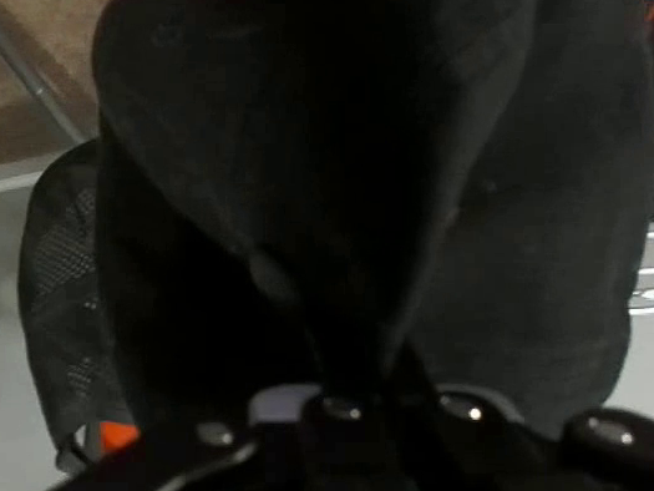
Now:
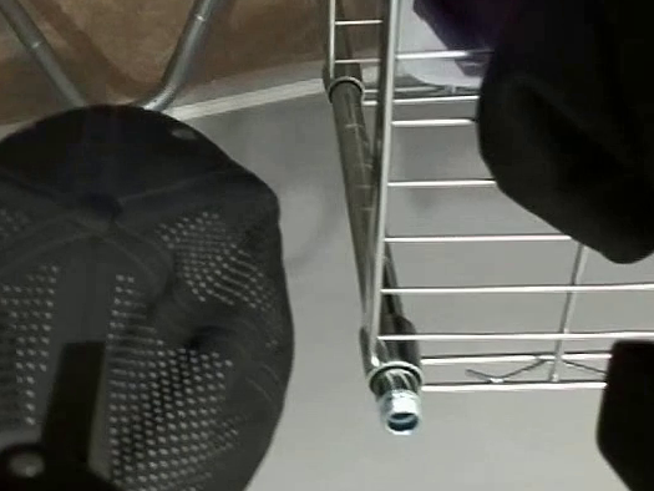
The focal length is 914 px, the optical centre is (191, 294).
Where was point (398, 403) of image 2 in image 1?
hidden
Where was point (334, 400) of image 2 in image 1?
hidden
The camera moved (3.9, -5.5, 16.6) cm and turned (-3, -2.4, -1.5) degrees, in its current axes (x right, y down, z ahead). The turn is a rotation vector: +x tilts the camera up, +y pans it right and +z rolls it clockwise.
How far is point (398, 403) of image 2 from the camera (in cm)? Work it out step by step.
Same point in image 1: hidden, so can't triangulate
Depth ≈ 44.0 cm
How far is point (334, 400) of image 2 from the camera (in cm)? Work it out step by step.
Same point in image 1: hidden, so can't triangulate
Depth ≈ 89.6 cm
